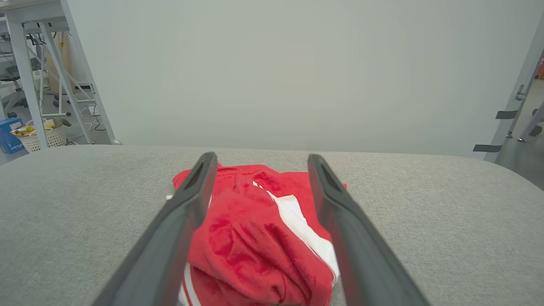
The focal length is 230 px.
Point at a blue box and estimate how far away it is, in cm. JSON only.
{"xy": [10, 144], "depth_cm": 139.2}
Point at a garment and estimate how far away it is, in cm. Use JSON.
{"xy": [264, 264], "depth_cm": 16.7}
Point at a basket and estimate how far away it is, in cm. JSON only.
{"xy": [55, 135], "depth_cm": 134.6}
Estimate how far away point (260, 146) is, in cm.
71.4
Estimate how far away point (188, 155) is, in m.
0.468
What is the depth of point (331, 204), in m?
0.079
